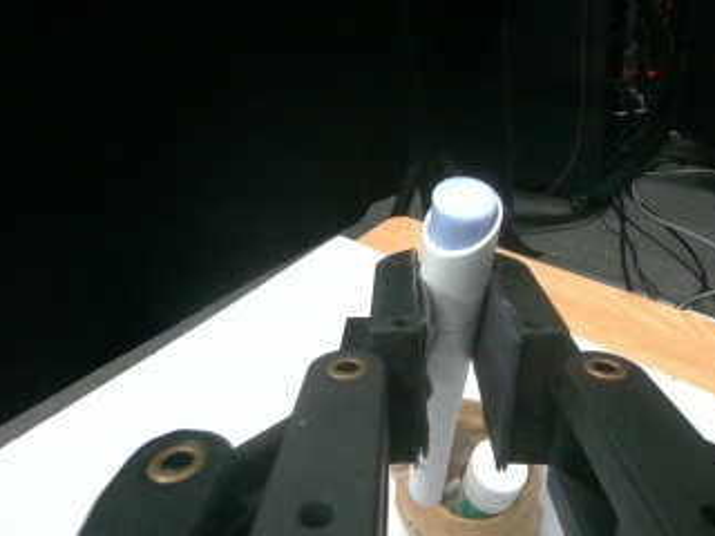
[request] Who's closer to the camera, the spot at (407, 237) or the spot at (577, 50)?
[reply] The spot at (407, 237).
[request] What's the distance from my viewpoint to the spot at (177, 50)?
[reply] 875 millimeters.
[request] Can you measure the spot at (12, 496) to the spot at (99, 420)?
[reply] 75 millimeters.
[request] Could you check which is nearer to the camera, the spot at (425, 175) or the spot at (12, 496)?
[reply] The spot at (12, 496).
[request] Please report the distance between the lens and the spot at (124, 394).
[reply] 467 millimeters.
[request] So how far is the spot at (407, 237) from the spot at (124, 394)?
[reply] 347 millimeters.
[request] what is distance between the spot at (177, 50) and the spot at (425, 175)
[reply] 788 millimeters.
